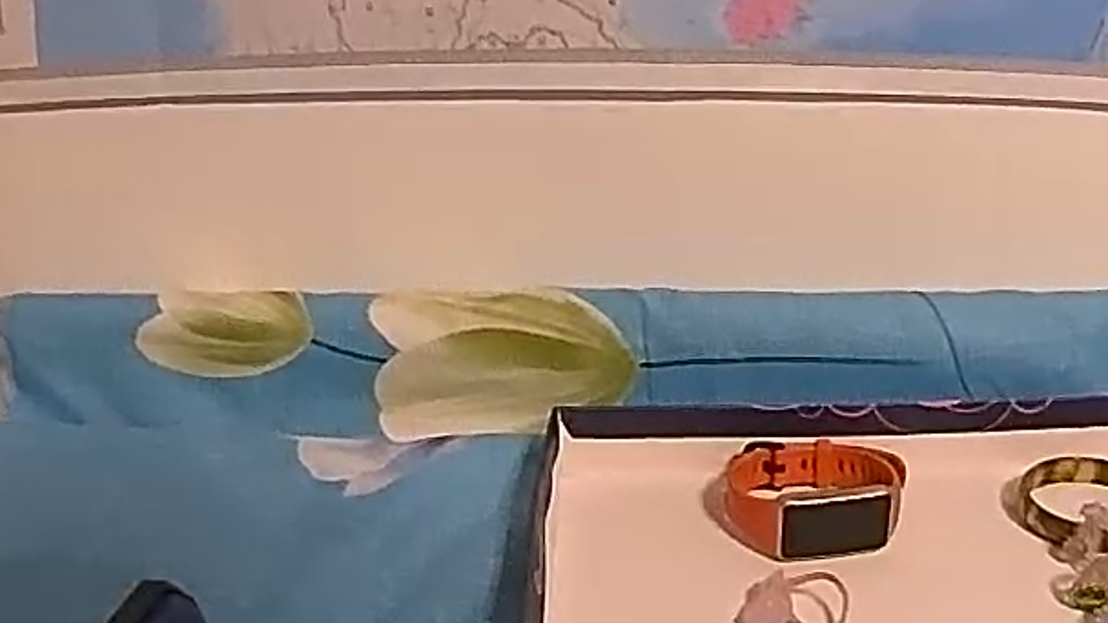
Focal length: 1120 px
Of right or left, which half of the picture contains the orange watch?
right
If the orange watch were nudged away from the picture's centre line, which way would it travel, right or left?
right
